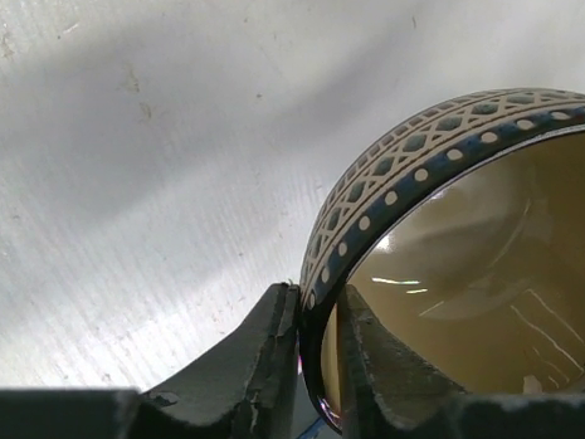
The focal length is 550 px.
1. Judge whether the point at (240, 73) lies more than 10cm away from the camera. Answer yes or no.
Yes.
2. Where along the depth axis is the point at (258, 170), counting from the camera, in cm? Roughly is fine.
About 26cm from the camera.
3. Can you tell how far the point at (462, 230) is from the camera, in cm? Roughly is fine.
Depth: 18cm.
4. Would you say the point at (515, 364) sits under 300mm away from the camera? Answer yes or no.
Yes.
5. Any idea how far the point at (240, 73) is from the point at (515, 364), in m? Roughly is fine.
Close to 0.16m.
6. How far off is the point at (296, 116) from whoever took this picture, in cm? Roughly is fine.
The point at (296, 116) sits about 27cm away.
